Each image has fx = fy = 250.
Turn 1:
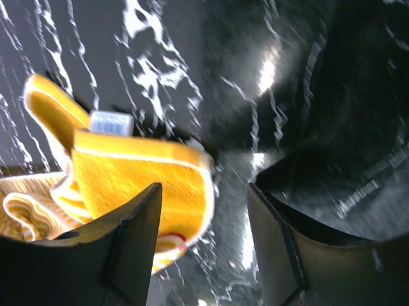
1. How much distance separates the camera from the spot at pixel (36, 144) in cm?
From the look of it, the spot at pixel (36, 144) is 30.8 centimeters from the camera.
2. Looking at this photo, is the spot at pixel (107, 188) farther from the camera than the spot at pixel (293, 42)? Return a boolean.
true
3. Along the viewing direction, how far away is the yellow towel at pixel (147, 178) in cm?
The yellow towel at pixel (147, 178) is at a depth of 17.6 centimeters.
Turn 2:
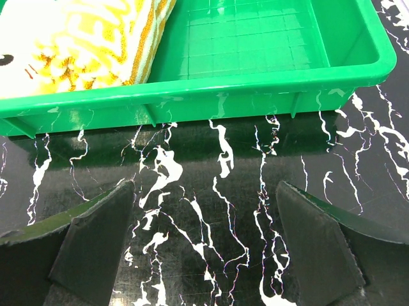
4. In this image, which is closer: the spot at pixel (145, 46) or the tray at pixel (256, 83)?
Of the spot at pixel (145, 46) and the tray at pixel (256, 83), the camera is closer to the tray at pixel (256, 83).
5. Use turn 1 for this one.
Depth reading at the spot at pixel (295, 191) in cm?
The z-distance from the camera to the spot at pixel (295, 191) is 13.6 centimeters.
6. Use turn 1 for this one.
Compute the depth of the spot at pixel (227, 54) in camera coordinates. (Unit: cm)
From the lens, the spot at pixel (227, 54) is about 12.1 centimeters away.
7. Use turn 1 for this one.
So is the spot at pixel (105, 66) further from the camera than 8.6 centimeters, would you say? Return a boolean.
true
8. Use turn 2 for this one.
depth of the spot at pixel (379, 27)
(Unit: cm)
The camera is separated from the spot at pixel (379, 27) by 18.2 centimeters.
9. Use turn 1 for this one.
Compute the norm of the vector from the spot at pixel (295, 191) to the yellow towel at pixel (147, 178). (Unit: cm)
The Euclidean distance from the spot at pixel (295, 191) to the yellow towel at pixel (147, 178) measures 9.8 centimeters.
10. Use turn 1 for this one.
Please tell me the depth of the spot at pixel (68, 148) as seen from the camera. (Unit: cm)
Looking through the camera, the spot at pixel (68, 148) is about 21.1 centimeters away.
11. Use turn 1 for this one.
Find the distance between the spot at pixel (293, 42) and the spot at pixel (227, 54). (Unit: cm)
As the crow flies, the spot at pixel (293, 42) to the spot at pixel (227, 54) is 3.1 centimeters.
